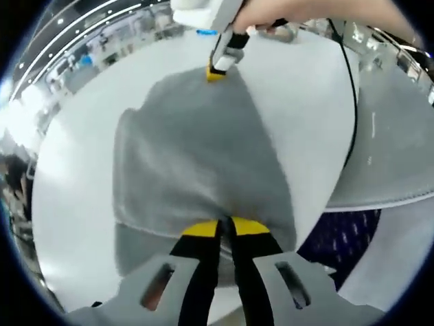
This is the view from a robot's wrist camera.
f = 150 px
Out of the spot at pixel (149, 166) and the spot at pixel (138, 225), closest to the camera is the spot at pixel (138, 225).
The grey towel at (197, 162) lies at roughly 14.7 centimeters from the camera.
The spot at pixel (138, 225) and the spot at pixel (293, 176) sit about 17.3 centimeters from each other.
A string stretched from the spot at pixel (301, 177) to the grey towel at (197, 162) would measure 11.5 centimeters.
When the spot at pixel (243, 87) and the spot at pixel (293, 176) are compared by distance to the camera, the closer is the spot at pixel (293, 176).
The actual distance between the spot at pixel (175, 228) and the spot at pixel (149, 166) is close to 7.4 centimeters.
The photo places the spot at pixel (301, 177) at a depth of 14.5 centimeters.
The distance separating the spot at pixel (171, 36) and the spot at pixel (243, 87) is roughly 84.8 centimeters.
